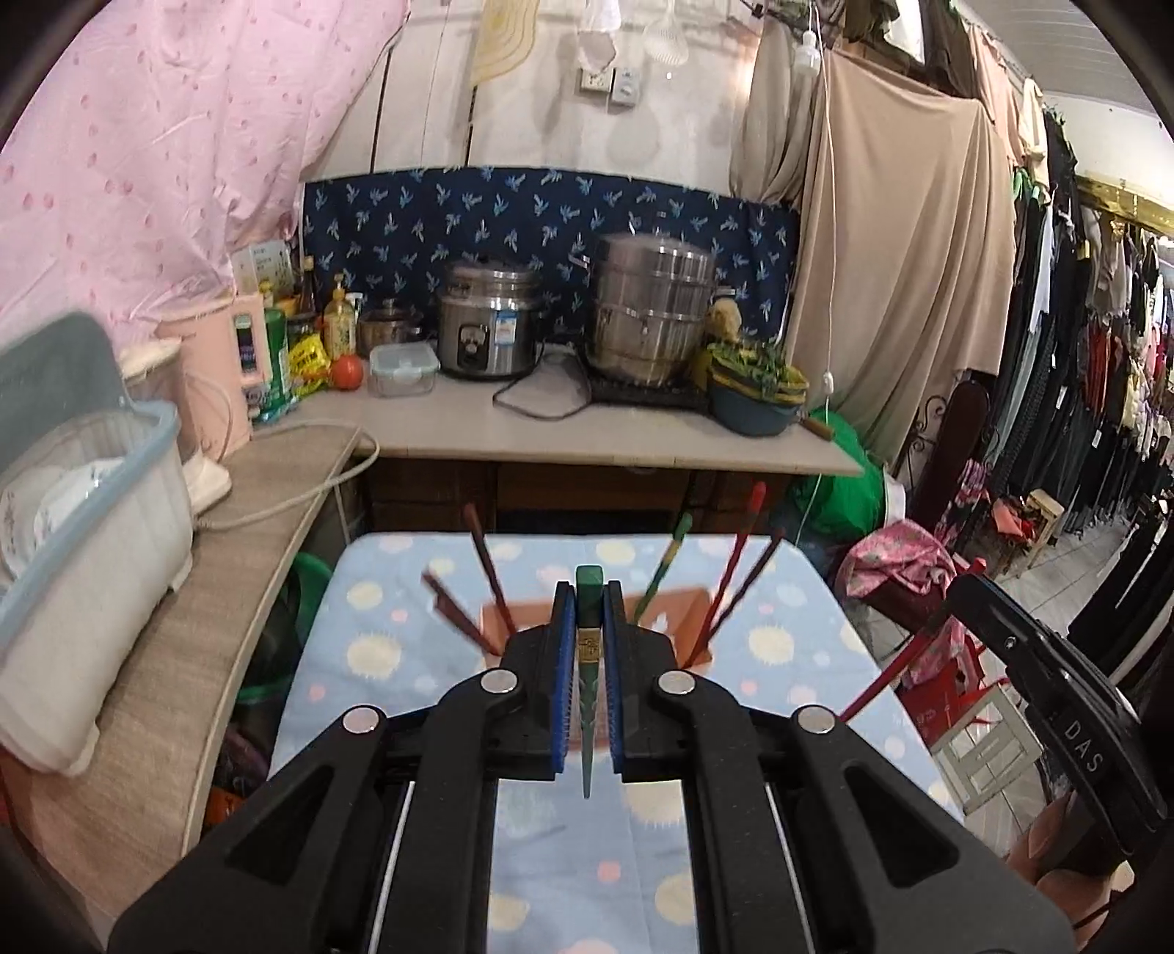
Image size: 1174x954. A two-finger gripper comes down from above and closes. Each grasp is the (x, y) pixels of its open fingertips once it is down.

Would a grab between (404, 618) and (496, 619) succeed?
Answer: Yes

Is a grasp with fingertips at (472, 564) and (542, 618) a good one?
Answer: No

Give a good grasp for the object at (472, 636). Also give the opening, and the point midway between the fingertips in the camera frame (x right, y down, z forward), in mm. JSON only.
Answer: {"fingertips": [[455, 592], [457, 650]], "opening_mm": 45, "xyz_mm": [-78, 85, 248]}

